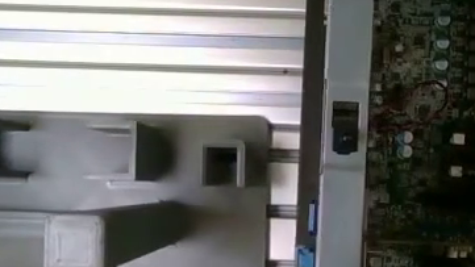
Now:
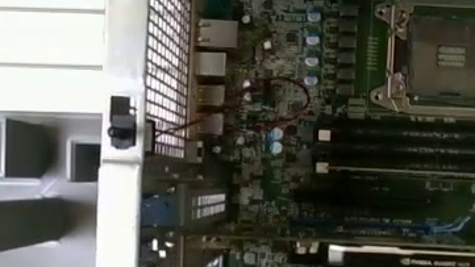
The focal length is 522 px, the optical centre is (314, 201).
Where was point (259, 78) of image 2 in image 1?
[387, 81]
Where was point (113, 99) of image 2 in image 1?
[336, 104]
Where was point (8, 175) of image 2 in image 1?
[136, 179]
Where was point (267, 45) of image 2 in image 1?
[399, 48]
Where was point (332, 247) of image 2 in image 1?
out of view
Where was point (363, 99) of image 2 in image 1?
out of view
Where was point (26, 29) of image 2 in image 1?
[143, 31]
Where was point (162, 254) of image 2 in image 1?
hidden
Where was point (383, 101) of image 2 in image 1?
out of view
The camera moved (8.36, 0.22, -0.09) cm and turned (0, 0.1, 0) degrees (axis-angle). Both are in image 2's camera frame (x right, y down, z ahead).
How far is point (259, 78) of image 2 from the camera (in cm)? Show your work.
In image 1: (387, 81)
Lens distortion: small
With the camera's turn undone = (387, 81) rotated by (0, -0.1, 0) degrees = (386, 81)
Shift in x = 386 − 259 = 127 px
Pixels from centre = 386 − 314 = 72 px
Depth = (focal length × move right − pixels from centre × move ahead) / shift = (522 × 8.36 − 72 × (-0.09)) / 127 = (4363.92 − (-6.48)) / 127 = 4370.4 / 127 = 34.4 cm
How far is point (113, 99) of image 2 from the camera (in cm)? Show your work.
In image 1: (336, 104)
Lens distortion: small
With the camera's turn undone = (336, 104) rotated by (0, -0.1, 0) degrees = (335, 104)
Shift in x = 335 − 113 = 222 px
Pixels from centre = 335 − 314 = 21 px
Depth = (focal length × move right − pixels from centre × move ahead) / shift = (522 × 8.36 − 21 × (-0.09)) / 222 = (4363.92 − (-1.89)) / 222 = 4365.81 / 222 = 19.7 cm
